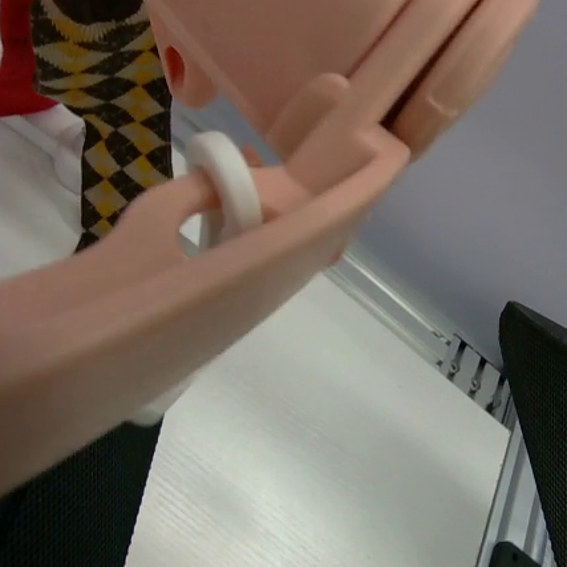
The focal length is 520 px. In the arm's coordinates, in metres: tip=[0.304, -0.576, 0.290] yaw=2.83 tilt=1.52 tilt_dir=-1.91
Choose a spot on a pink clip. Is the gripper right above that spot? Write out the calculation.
Pink clip: at (363, 129)
Spot straight below the gripper: (149, 495)
Gap right in the image ~ -0.032 m, ignoring height (the point only appears right of the landing spot because of the viewpoint)
Gap up in the image ~ -0.011 m, ignoring height (the point only appears above the landing spot because of the viewpoint)
Image right, in the arm's axes = (cos(yaw), sin(yaw)) = (cos(2.83), sin(2.83)) = (-0.952, 0.307)
Image up, in the arm's axes = (-sin(yaw), cos(yaw)) = (-0.307, -0.952)
Move = gap right * image right + gap up * image up = -0.032 * (-0.952, 0.307) + (-0.011) * (-0.307, -0.952) = (0.034, 0.001) m
New position = tip + move = (0.304, -0.576) + (0.034, 0.001) = (0.338, -0.575) m
Distance to move = sqrt(0.034**2 + 0.001**2) = 0.034 m
Lined up (within 0.02 m)? 0.034 >= 0.02, so no
